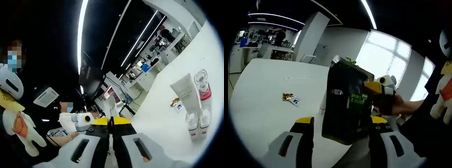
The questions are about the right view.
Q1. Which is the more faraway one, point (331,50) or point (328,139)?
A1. point (331,50)

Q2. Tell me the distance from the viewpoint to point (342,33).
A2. approximately 2.80 m

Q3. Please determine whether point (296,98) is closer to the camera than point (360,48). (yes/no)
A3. yes

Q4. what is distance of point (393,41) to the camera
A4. approximately 1.84 m

